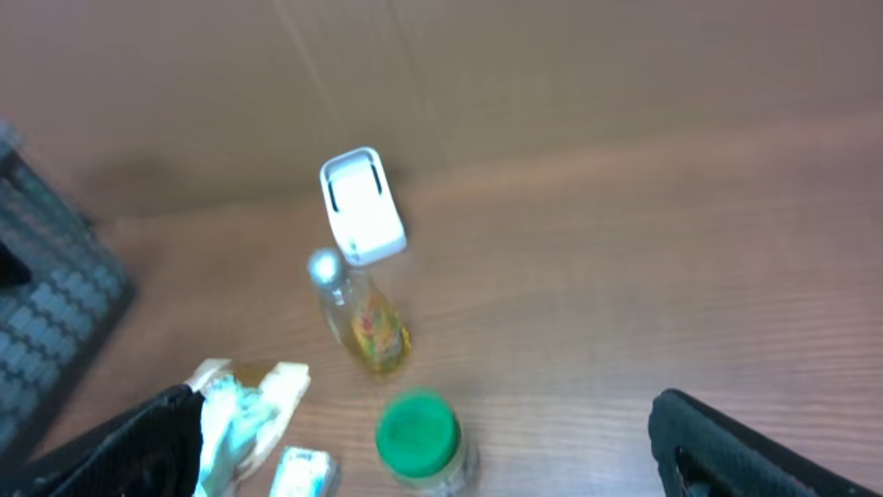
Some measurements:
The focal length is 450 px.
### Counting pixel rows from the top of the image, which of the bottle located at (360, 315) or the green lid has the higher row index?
The green lid.

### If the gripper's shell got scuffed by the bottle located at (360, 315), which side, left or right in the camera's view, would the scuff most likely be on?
Left.

